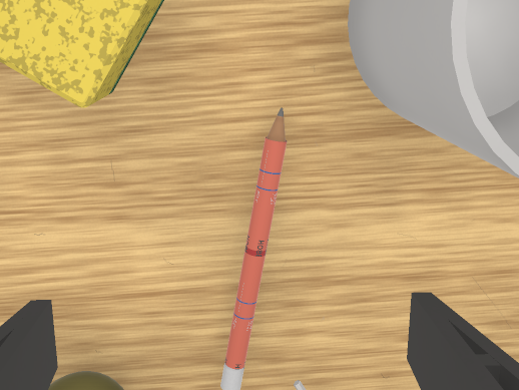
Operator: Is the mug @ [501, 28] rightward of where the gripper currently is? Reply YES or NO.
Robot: YES
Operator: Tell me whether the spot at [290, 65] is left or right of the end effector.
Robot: right
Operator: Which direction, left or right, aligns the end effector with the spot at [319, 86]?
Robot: right
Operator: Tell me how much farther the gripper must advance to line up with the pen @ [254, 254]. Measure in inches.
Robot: 4.1 in
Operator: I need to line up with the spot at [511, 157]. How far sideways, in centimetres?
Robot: right: 6.2 cm
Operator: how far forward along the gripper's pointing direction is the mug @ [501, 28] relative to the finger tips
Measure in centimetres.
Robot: 11.2 cm
